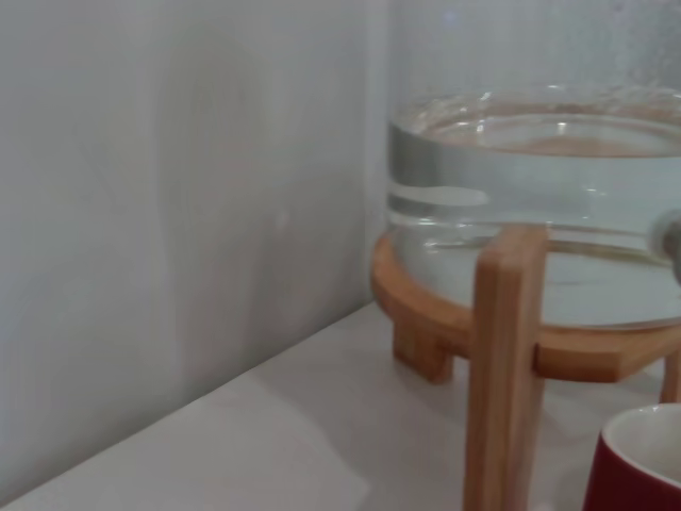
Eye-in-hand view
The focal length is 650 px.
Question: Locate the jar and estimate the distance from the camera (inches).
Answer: (543, 203), 8.5 inches

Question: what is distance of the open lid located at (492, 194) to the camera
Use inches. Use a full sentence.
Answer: I can't tell, because I don't see any open lid.

